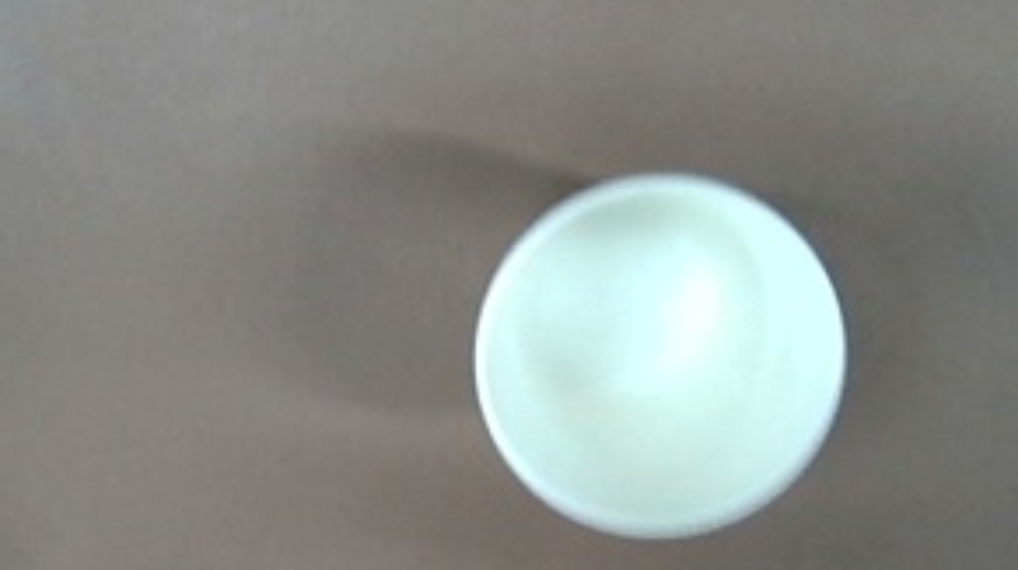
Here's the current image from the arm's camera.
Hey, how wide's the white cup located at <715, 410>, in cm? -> approx. 7.7 cm
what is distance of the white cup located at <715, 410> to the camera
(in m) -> approx. 0.303 m
